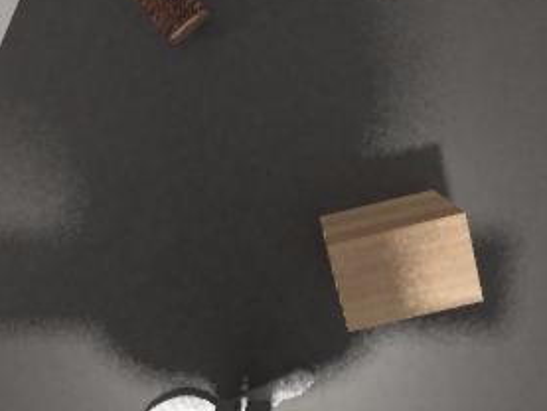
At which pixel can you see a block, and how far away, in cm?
(401, 259), 14.9 cm

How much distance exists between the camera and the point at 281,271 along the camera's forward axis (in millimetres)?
182

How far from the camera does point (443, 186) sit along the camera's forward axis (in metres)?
0.178

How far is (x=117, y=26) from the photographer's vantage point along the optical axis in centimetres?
17.1

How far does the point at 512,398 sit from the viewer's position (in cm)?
18.8

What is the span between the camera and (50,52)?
172 millimetres

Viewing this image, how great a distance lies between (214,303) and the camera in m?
0.184

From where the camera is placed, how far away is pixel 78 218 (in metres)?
0.180
